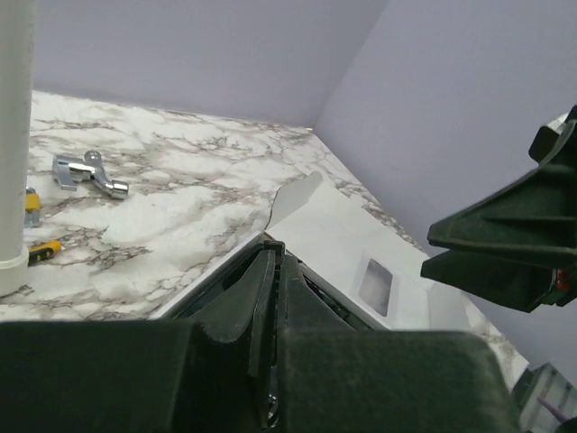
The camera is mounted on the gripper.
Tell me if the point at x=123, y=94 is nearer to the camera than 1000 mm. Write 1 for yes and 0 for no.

1

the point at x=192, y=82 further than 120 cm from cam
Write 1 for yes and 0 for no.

0

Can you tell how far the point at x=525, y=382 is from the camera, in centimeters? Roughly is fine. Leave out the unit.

59

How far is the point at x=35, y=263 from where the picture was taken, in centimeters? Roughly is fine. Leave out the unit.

34

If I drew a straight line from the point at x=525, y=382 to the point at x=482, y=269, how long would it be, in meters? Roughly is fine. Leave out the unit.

0.46

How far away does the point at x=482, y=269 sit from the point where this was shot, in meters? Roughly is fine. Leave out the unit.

0.27

